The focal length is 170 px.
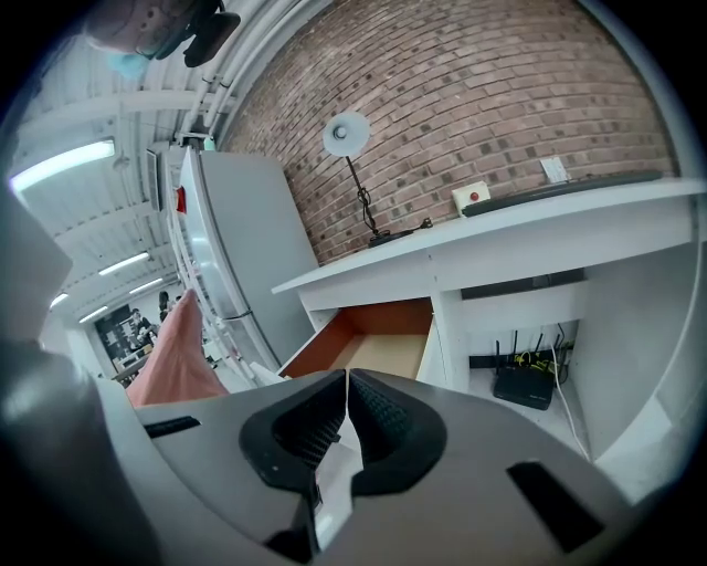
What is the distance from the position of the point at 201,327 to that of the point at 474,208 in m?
1.005

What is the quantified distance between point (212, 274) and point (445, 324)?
0.857 m

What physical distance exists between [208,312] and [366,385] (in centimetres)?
120.6

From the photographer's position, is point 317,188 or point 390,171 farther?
point 317,188

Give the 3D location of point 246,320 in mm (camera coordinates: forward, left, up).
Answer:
(599, 414, -133)

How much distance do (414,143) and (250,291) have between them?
0.914 metres

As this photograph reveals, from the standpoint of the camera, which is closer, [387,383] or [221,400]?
[221,400]

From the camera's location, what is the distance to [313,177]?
0.848 m

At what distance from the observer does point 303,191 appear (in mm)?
918

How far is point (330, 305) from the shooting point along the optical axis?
353 mm

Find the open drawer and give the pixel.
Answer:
(377, 344)

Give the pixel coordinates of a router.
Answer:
[524, 385]

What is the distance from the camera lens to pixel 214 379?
0.597 metres

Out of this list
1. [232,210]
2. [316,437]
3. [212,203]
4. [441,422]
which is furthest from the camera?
[232,210]

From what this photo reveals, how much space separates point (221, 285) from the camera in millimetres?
589

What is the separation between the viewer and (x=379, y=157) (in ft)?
2.088

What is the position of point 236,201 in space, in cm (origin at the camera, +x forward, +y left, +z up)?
(63.1, 52.1, 38.5)

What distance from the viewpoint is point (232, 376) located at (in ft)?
5.011

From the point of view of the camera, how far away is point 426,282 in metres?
0.225
